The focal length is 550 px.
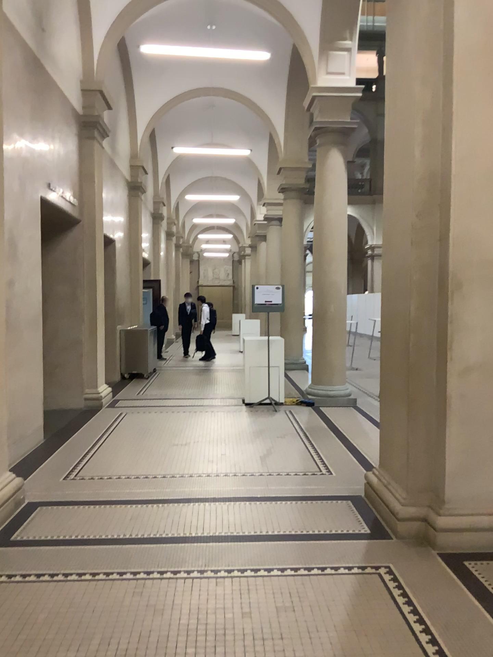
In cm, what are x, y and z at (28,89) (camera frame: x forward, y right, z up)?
(439, -175, 186)

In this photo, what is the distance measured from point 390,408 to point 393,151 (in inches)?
68.6

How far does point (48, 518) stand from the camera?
12.7 feet

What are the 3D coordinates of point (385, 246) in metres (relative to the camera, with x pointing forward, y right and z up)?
(3.79, 0.97, 0.52)

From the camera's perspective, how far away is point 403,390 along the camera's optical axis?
3730mm

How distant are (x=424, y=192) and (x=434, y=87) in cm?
67

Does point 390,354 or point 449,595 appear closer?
point 449,595

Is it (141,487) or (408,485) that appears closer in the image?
(408,485)

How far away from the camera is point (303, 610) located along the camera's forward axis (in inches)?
108

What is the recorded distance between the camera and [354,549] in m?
3.42

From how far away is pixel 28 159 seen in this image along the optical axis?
4.34 meters

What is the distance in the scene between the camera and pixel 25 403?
450cm

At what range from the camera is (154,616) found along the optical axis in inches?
106

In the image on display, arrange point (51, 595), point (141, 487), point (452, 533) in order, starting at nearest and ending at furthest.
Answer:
point (51, 595) → point (452, 533) → point (141, 487)

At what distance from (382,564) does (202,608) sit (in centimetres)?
111

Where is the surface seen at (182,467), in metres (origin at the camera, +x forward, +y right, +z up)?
(4.93, -0.57, -1.32)

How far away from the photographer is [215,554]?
3350mm

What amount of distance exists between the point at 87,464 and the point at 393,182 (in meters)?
3.55

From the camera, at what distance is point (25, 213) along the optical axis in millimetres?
4309

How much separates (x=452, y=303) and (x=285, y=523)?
6.19 feet

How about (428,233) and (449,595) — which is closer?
(449,595)

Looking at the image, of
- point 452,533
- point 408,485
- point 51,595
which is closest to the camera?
point 51,595

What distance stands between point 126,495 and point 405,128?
11.2 ft
